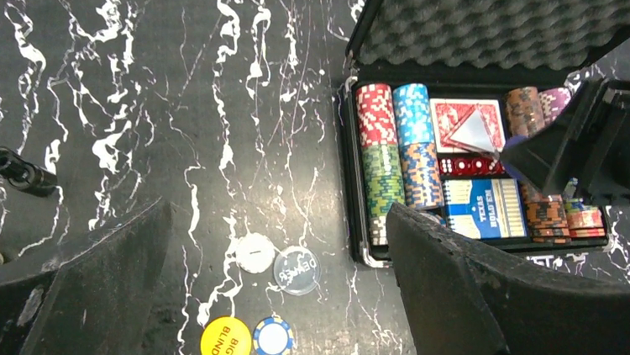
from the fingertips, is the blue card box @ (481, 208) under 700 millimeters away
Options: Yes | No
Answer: Yes
